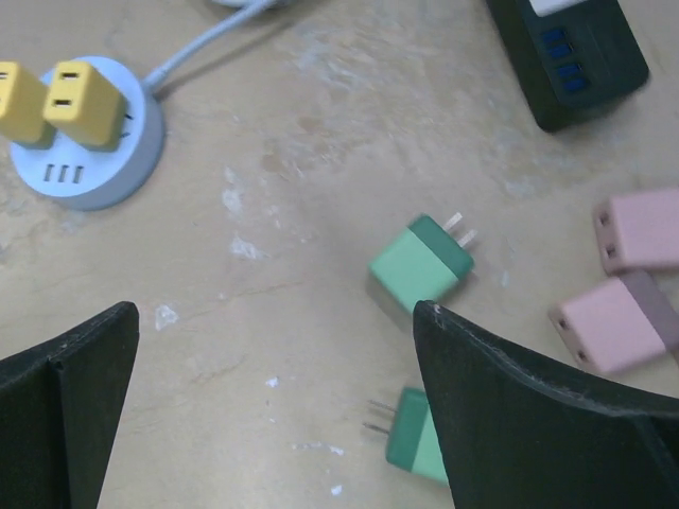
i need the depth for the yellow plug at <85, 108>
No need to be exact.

Roughly 27 centimeters

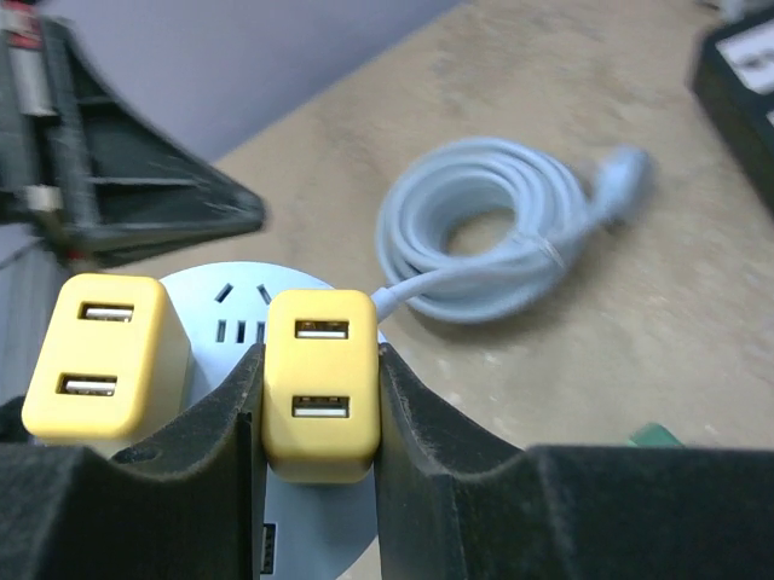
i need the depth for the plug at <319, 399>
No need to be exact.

Roughly 11 centimeters

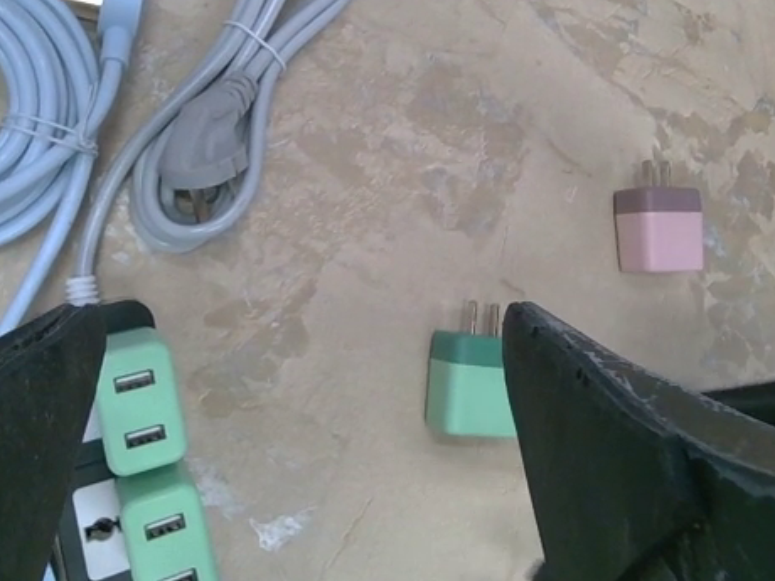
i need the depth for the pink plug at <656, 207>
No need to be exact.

Roughly 38 centimeters

